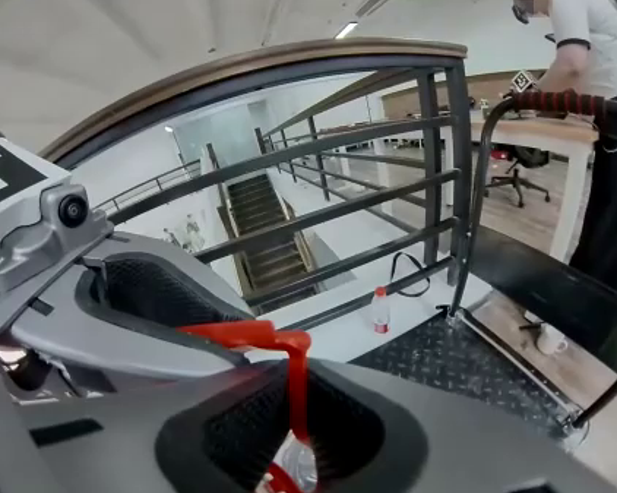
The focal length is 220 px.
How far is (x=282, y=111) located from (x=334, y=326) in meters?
6.74

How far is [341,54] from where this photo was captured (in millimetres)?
418

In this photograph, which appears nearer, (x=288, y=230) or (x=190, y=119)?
(x=288, y=230)

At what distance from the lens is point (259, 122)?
20.955 ft

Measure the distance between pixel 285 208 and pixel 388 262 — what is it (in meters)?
4.41

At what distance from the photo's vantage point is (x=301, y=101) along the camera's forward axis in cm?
579.8

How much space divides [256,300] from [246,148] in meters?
7.02

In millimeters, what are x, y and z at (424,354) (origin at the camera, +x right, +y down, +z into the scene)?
(355, 324, 591)

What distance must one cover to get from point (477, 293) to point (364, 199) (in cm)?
71.3

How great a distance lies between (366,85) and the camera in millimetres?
948

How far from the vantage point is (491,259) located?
1.549 feet

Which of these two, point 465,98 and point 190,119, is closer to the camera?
point 465,98

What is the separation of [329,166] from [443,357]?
2.81 metres

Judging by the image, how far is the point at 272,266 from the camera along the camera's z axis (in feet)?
15.90

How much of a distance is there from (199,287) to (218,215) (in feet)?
15.65

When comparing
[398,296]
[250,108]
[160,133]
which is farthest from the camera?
[250,108]

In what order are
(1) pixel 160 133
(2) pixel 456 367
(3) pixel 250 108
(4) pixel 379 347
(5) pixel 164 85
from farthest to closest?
1. (3) pixel 250 108
2. (1) pixel 160 133
3. (4) pixel 379 347
4. (2) pixel 456 367
5. (5) pixel 164 85

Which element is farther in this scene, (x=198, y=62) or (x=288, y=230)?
(x=288, y=230)

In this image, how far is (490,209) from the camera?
1596 millimetres

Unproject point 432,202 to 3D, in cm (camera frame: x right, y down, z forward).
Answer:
(51.4, -18.4, 85.8)

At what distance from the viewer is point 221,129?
6.13 metres

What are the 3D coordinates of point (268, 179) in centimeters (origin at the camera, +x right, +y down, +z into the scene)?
(-115.6, -196.4, 623.8)

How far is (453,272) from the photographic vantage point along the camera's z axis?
33.45 inches
